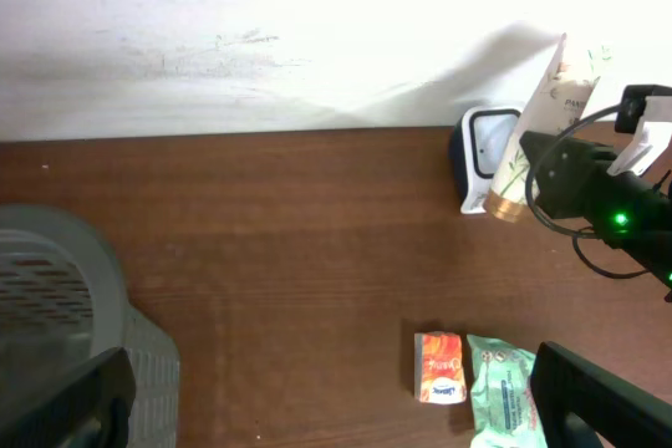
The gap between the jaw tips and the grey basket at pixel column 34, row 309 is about 42.5 centimetres.
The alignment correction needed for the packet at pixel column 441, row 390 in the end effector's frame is 11.9 centimetres right and 29.6 centimetres down.
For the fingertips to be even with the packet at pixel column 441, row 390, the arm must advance 25.6 centimetres.
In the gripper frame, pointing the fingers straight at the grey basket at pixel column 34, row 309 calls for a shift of 29.8 centimetres left and 17.7 centimetres down.
